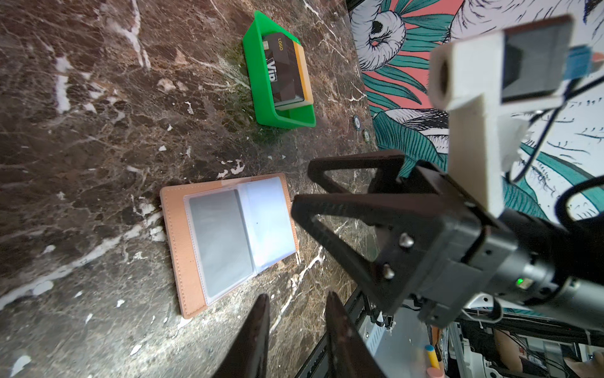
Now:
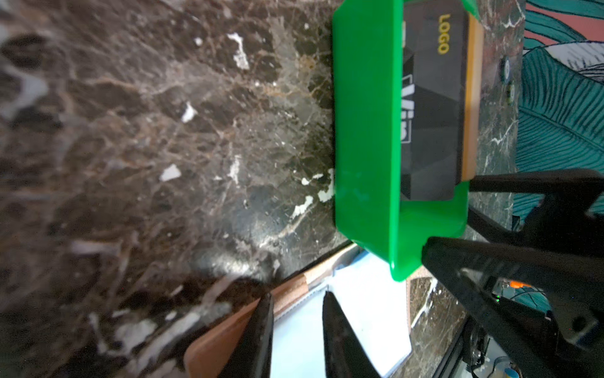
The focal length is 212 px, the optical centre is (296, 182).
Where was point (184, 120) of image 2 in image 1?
[167, 130]
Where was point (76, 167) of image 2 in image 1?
[129, 141]
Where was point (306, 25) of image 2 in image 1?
[218, 98]
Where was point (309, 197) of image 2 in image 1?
[225, 170]
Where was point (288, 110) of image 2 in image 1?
[212, 130]
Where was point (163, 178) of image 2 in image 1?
[158, 149]
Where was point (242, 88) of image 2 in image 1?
[190, 120]
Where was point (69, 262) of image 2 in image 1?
[124, 173]
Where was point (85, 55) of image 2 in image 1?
[134, 106]
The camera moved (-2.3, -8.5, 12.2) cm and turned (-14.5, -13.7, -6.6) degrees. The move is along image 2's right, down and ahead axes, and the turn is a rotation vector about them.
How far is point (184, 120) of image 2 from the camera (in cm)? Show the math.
In image 1: (167, 130)
Lens distortion: small
Without the rotation = (167, 130) rotated by (14.5, 13.7, 6.6) degrees = (229, 65)
Parallax in y = 65 - 120 = -55 px
Pixels from centre = 65 - 182 = -117 px
Depth = (focal length * move down - pixels from centre * move ahead) / parallax = (212 * (-8.5) - (-117) * 12.2) / (-55) = (-1802 - (-1427.4)) / (-55) = -374.6 / (-55) = 6.8 cm
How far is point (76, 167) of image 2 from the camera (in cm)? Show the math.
In image 1: (129, 141)
Lens distortion: small
Without the rotation = (129, 141) rotated by (14.5, 13.7, 6.6) degrees = (197, 76)
Parallax in x = 197 - 76 = 121 px
Pixels from centre = 197 - 296 = -99 px
Depth = (focal length * move right - pixels from centre * move ahead) / parallax = (212 * (-2.3) - (-99) * 12.2) / 121 = (-487.6 - (-1207.8)) / 121 = 720.2 / 121 = 6.0 cm
